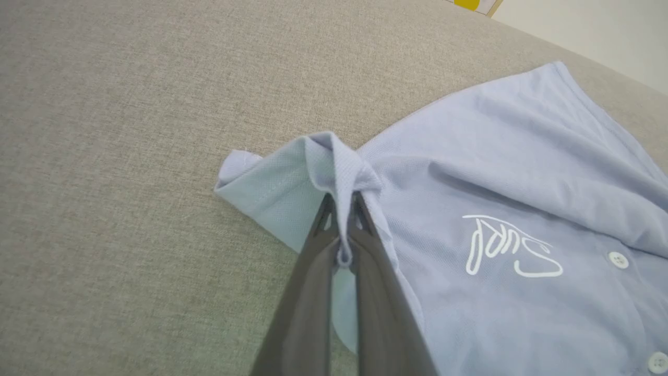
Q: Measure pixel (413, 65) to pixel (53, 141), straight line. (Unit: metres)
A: 0.259 metres.
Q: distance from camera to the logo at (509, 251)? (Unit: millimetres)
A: 155 millimetres.
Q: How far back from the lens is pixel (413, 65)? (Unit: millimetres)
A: 224 millimetres.
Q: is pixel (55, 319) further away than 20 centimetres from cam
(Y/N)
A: N.
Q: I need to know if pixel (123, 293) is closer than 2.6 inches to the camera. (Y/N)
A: N.
